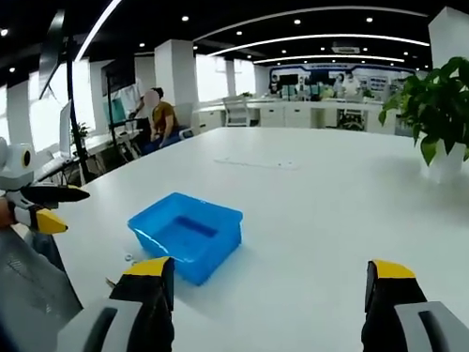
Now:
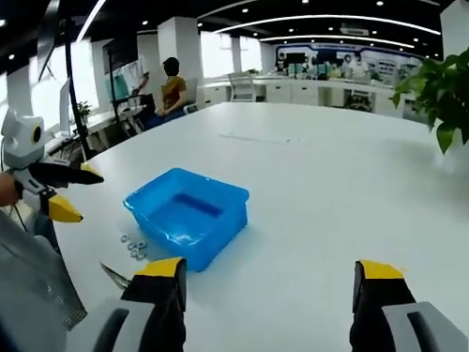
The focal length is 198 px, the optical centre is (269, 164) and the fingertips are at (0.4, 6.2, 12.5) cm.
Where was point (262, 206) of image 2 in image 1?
[256, 228]
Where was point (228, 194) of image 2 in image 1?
[223, 216]
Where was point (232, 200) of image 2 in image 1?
[226, 221]
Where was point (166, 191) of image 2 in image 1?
[167, 214]
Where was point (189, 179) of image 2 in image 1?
[187, 203]
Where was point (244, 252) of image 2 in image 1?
[240, 268]
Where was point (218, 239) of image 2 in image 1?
[214, 257]
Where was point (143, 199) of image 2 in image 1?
[146, 222]
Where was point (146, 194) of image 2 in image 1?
[148, 217]
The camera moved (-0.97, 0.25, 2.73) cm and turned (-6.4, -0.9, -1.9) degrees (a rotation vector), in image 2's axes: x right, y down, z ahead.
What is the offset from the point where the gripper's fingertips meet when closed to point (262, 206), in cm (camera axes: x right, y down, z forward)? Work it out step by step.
Same point in image 1: (256, 228)
Lens distortion: small
With the camera's turn undone = (256, 228) rotated by (6.4, 0.9, 1.9) degrees = (258, 204)
Parallax in x = 258 − 262 = -4 px, too small to triangulate
Estimated depth ≈ 31.1 cm
Right of the camera ≈ -1.2 cm
Down from the camera ≈ 6.8 cm
Offset = (right, down, depth) − fingertips = (-1.2, 6.8, 31.1) − (0.4, 6.2, 12.5) = (-1.6, 0.6, 18.6) cm
Between the fingers? no
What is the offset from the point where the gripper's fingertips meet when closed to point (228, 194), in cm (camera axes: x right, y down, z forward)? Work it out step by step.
Same point in image 1: (223, 216)
Lens distortion: small
With the camera's turn undone = (223, 216) rotated by (6.4, 0.9, 1.9) degrees = (226, 191)
Parallax in y = 191 − 194 = -3 px, too small to triangulate
Estimated depth ≈ 27.4 cm
Right of the camera ≈ -5.8 cm
Down from the camera ≈ 4.3 cm
Offset = (right, down, depth) − fingertips = (-5.8, 4.3, 27.4) − (0.4, 6.2, 12.5) = (-6.2, -1.9, 14.9) cm
Between the fingers? no
